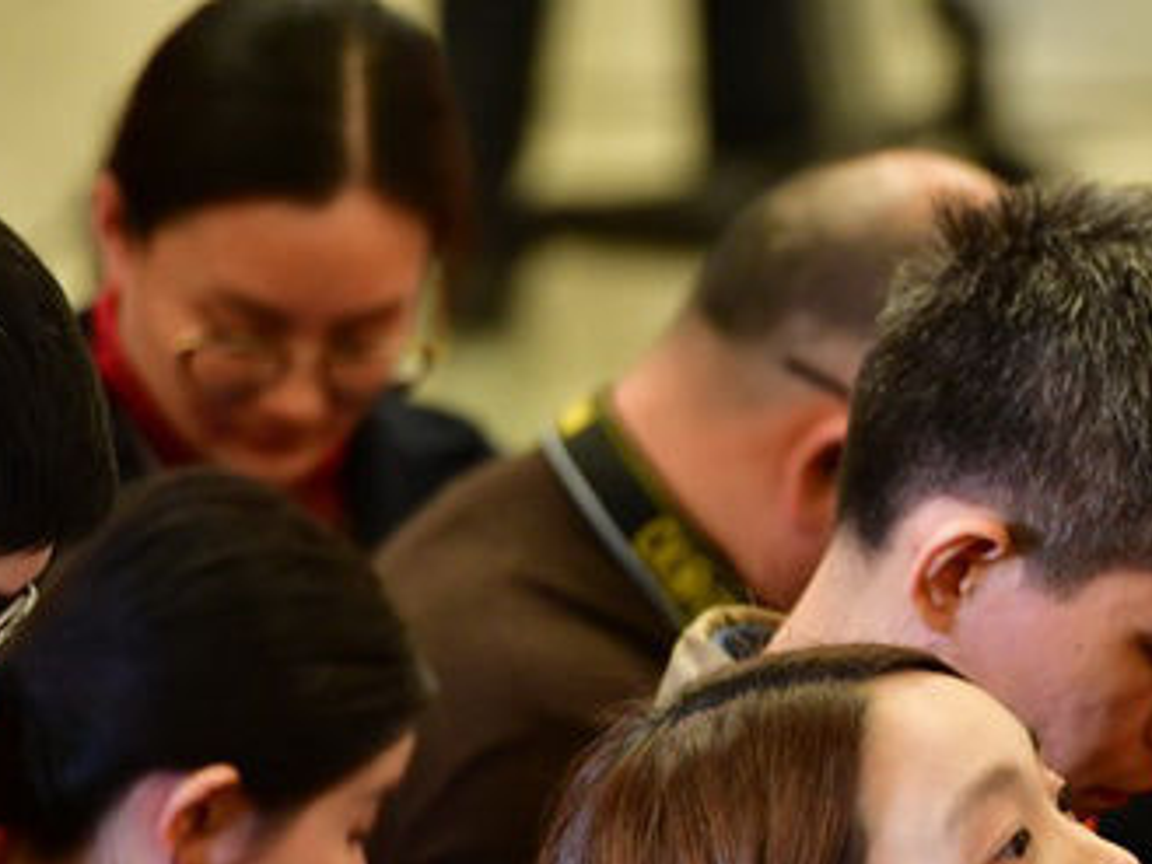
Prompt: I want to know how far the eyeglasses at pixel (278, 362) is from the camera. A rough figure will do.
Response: Approximately 3.2 m.

